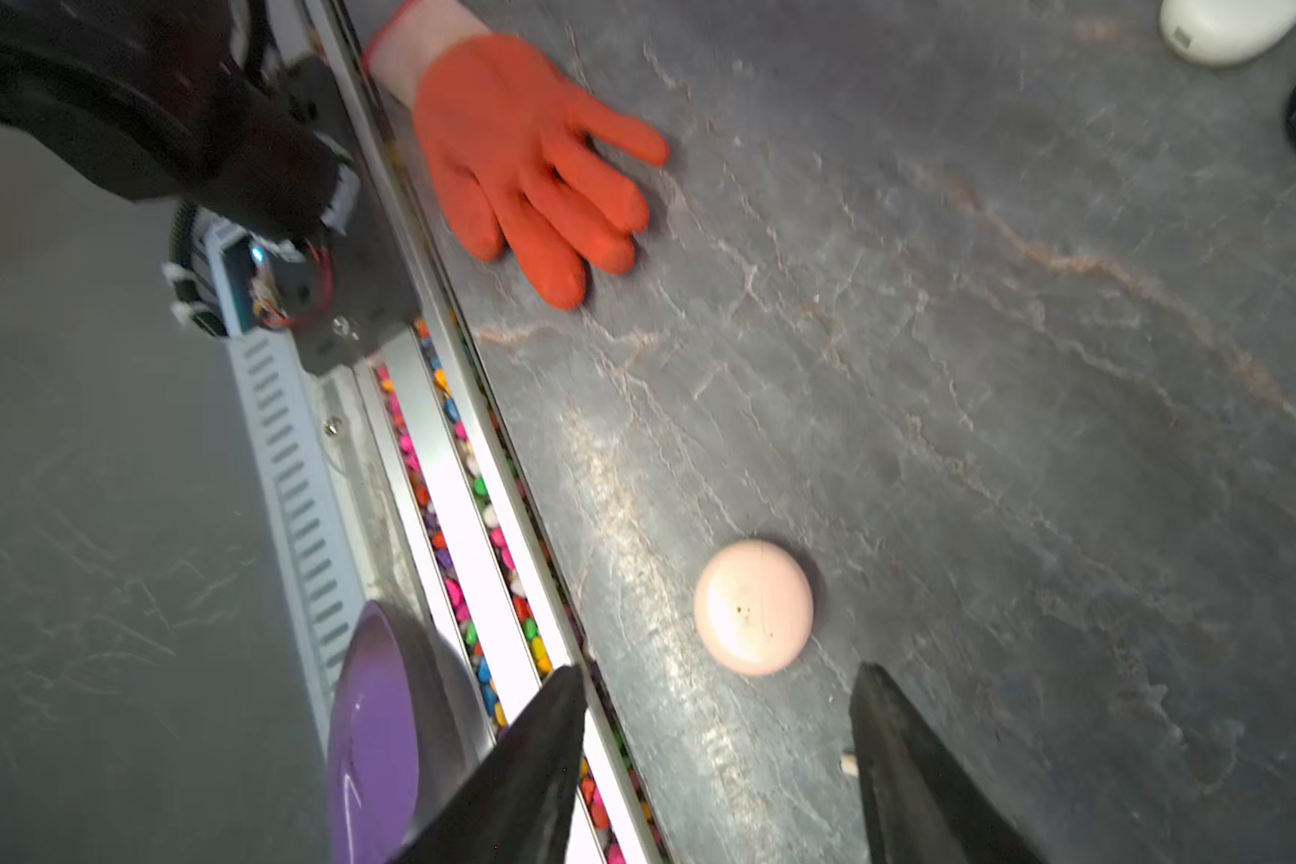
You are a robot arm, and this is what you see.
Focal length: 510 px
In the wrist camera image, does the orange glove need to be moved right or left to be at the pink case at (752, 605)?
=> right
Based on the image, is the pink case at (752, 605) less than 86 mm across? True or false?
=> True
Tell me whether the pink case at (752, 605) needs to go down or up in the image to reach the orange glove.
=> up
